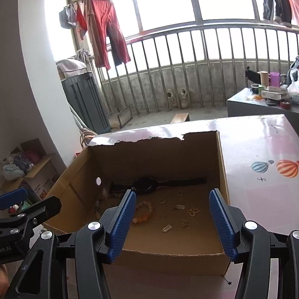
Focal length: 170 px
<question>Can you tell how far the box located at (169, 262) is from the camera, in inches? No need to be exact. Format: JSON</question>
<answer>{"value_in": 6}</answer>
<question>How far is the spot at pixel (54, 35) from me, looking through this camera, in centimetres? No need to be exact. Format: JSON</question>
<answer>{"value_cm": 157}</answer>
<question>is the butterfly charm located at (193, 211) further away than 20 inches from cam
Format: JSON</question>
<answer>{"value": false}</answer>
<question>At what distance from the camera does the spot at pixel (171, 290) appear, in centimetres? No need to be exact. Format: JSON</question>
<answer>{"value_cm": 18}</answer>
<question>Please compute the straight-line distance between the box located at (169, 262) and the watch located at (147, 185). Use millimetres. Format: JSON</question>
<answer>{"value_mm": 216}</answer>
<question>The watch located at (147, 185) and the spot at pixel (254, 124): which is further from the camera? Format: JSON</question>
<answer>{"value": "spot at pixel (254, 124)"}</answer>
